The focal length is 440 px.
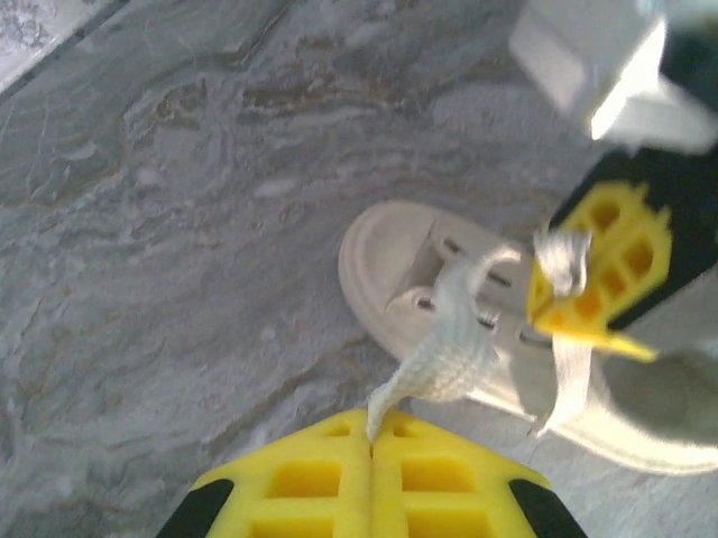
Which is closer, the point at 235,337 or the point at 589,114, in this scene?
the point at 589,114

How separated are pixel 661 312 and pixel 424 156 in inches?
9.44

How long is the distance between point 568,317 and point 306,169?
246 mm

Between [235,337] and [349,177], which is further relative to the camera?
[349,177]

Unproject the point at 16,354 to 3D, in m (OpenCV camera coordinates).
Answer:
(-0.270, 0.066, 0.337)

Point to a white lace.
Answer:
[444, 354]

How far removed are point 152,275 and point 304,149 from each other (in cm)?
15.5

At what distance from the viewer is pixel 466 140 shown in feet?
1.108

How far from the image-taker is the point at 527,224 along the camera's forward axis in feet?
1.036

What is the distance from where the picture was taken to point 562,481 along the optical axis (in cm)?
27.3

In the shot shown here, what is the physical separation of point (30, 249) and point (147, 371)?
15.2 centimetres

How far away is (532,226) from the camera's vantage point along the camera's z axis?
0.315 meters

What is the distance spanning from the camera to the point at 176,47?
39.3 centimetres

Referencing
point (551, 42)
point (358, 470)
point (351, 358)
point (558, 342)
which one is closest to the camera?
point (358, 470)

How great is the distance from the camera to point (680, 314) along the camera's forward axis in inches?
4.88

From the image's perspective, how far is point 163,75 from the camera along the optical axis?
0.387 metres

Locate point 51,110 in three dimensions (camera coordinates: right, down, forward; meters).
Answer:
(-0.282, -0.144, 0.392)

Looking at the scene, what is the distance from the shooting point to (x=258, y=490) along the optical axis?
6.2 centimetres
